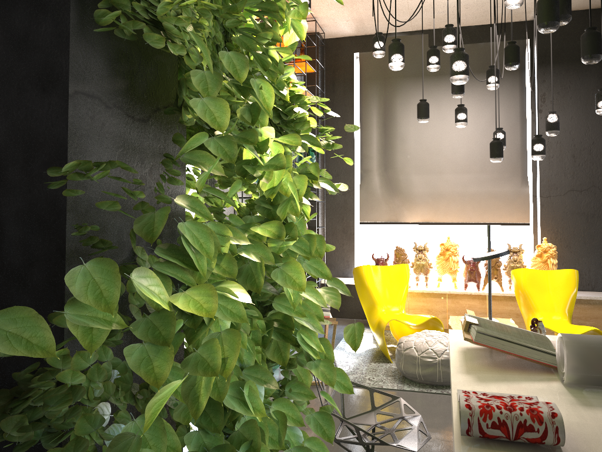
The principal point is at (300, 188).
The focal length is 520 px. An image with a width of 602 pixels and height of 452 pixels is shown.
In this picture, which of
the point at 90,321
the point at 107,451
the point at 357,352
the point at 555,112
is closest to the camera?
the point at 90,321

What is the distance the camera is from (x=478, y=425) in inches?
59.0

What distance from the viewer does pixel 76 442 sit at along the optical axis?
0.77 meters

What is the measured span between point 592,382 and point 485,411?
28.1 inches

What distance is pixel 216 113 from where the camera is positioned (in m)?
0.83

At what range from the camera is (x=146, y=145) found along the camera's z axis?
1.28 m

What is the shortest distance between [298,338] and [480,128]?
628cm

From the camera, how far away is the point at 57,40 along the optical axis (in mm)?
1025

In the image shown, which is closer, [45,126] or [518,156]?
[45,126]

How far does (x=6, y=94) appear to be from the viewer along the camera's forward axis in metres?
1.05

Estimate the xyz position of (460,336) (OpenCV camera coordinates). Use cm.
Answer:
(86, 80, 280)

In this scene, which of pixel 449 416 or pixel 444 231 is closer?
pixel 449 416

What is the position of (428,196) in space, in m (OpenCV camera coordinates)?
(1.71, 0.11, 6.94)

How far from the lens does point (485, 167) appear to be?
6782 mm

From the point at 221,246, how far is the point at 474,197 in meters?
6.35

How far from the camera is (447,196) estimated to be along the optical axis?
6883mm

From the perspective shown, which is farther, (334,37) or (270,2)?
(334,37)

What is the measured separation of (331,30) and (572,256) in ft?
13.8

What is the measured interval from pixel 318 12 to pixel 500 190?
3241 millimetres

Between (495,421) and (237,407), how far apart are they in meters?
0.99

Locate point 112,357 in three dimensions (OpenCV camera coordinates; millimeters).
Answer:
(-381, 342, 1052)

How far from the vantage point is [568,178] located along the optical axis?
6316 millimetres

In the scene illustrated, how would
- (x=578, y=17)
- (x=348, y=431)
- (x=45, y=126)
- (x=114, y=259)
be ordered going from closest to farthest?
(x=45, y=126)
(x=114, y=259)
(x=348, y=431)
(x=578, y=17)
